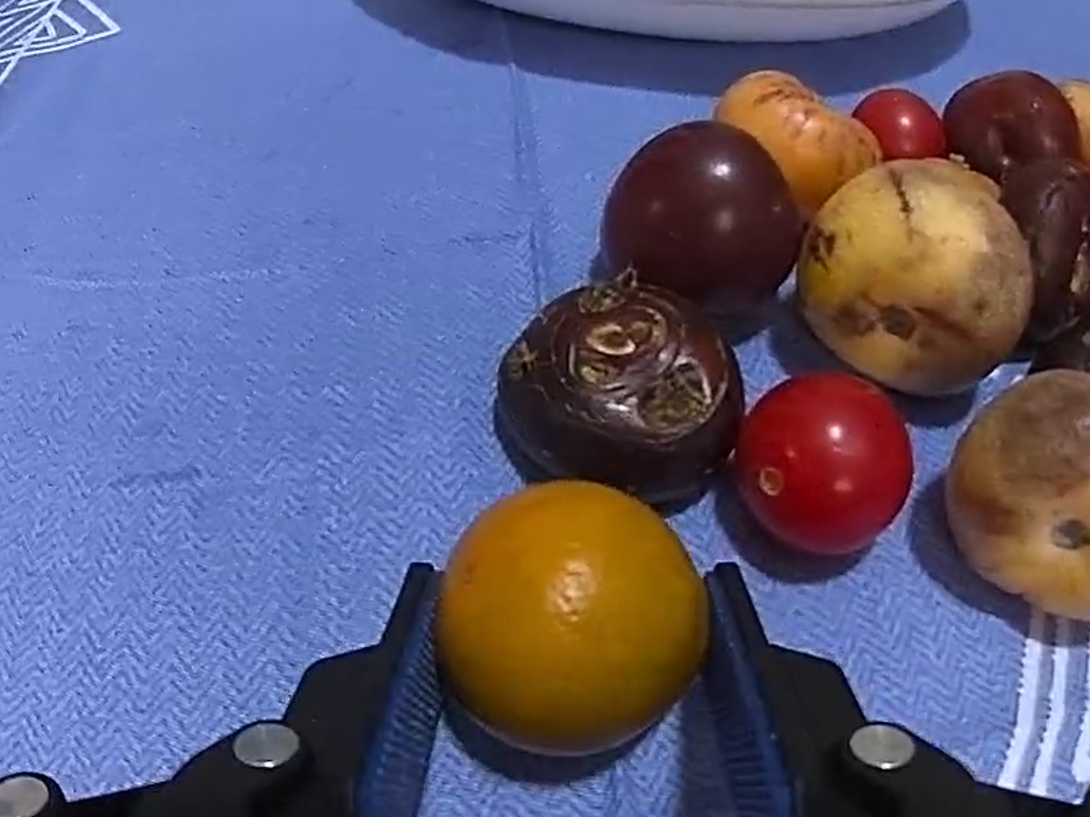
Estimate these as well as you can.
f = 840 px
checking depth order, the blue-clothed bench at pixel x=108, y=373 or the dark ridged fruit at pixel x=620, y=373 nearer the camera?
dark ridged fruit

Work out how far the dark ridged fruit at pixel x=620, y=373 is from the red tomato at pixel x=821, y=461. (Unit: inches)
1.4

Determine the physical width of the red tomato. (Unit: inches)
1.1

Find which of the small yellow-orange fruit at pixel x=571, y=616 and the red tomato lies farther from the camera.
red tomato

